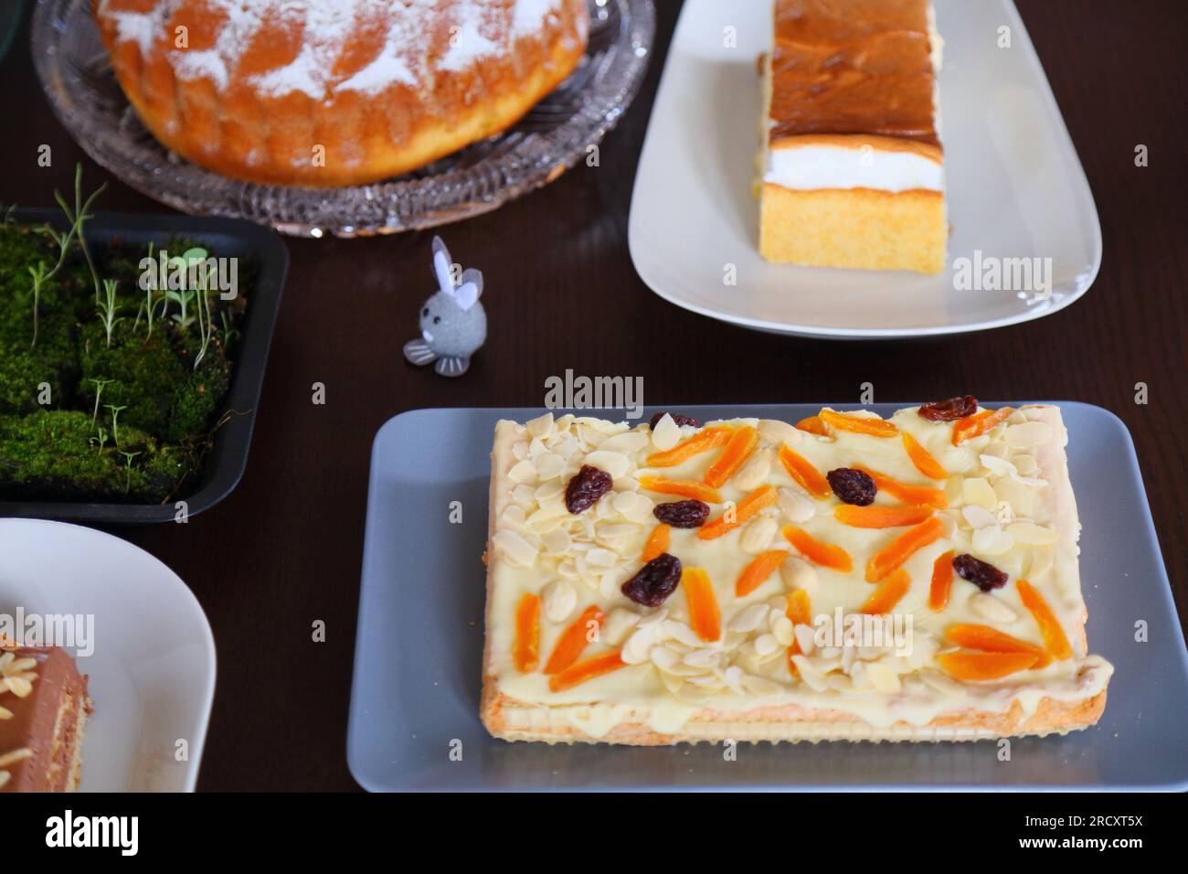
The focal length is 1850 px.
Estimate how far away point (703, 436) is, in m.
0.698
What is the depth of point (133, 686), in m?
0.673
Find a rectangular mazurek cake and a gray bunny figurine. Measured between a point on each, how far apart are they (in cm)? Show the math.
Rectangular mazurek cake: pixel (785, 581), depth ≈ 65.4 cm
Gray bunny figurine: pixel (450, 319), depth ≈ 76.9 cm
Gap across the image ≈ 16.2 cm
Depth gap = 76.9 − 65.4 = 11.5 cm
Distance = √(gap across the image² + depth gap²) = √(16.2² + 11.5²) = 19.9 cm
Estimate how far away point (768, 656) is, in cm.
63.9
